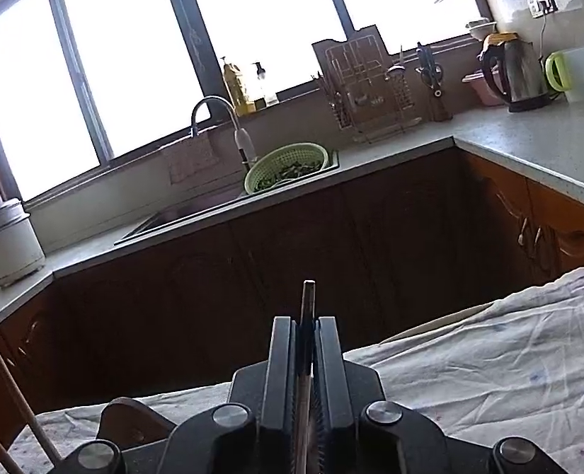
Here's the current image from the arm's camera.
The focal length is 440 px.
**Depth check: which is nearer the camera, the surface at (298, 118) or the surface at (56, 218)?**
the surface at (298, 118)

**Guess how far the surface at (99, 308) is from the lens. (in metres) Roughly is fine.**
approximately 1.4 m

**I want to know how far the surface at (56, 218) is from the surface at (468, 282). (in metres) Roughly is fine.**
approximately 1.9 m

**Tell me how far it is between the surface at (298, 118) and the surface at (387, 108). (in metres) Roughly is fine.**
approximately 0.4 m

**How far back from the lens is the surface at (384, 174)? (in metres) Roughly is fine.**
approximately 1.2 m

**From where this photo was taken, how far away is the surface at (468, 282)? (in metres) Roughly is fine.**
approximately 1.3 m

